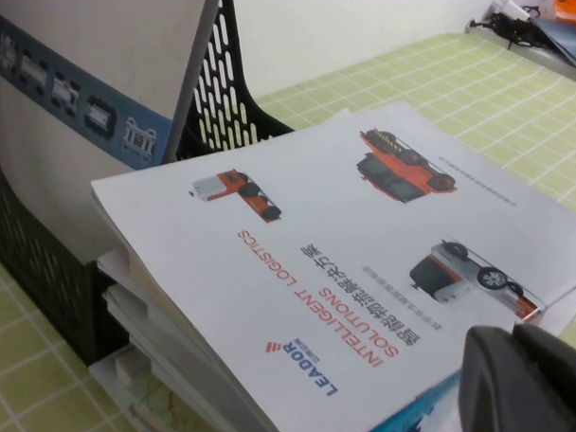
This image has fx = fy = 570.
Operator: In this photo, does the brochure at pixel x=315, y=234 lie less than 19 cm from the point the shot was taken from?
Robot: No
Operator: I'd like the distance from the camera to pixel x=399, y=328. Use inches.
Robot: Depth: 10.9 in.
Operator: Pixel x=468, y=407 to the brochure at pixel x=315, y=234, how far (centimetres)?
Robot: Estimated: 22.1 cm.
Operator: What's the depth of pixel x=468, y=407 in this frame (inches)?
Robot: Roughly 4.3 in from the viewpoint.
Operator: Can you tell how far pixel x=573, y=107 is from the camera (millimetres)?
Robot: Close to 898 mm.
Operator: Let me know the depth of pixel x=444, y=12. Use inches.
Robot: The depth is 40.8 in.
